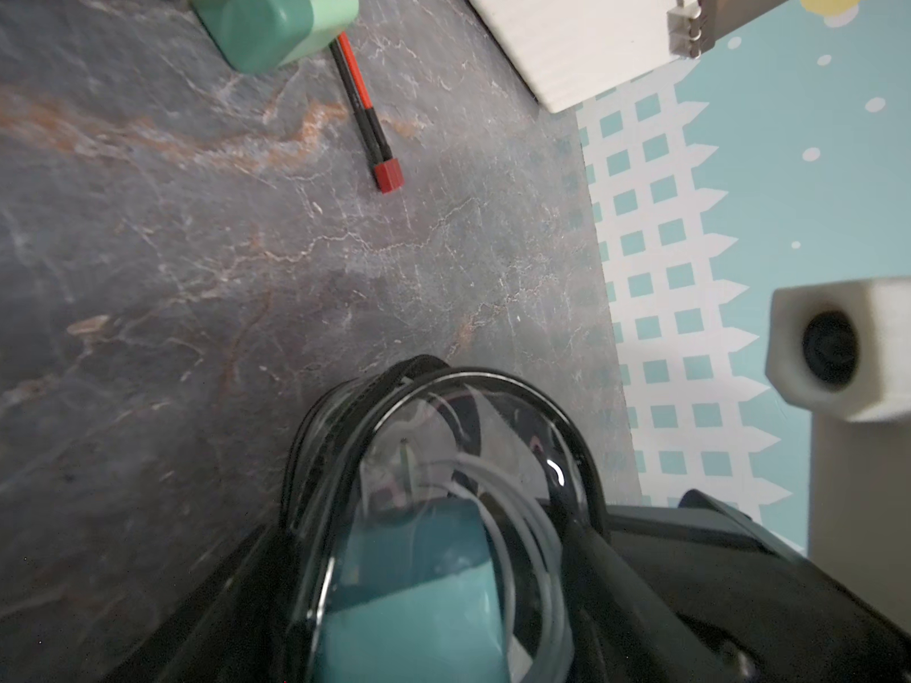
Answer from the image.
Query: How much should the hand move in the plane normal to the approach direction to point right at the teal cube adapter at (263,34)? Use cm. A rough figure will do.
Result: 4 to the left / 11 up
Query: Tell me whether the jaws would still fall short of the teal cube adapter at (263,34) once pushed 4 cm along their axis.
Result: yes
